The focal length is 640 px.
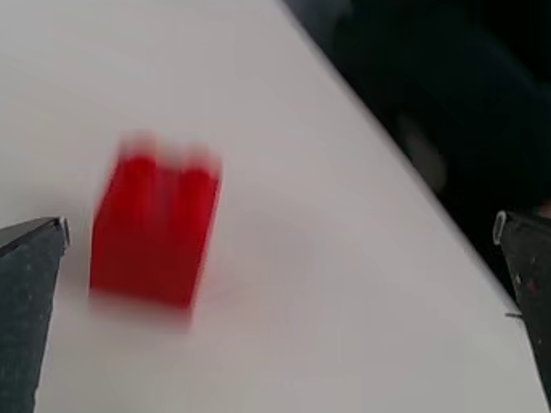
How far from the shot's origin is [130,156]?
178mm

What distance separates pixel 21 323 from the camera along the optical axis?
0.270 feet

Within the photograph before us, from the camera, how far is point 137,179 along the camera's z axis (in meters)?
0.17

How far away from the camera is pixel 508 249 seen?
0.336ft

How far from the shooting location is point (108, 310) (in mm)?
186

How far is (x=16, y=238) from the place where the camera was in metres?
0.08

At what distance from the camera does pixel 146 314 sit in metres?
0.19

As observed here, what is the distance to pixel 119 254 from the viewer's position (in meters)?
0.17
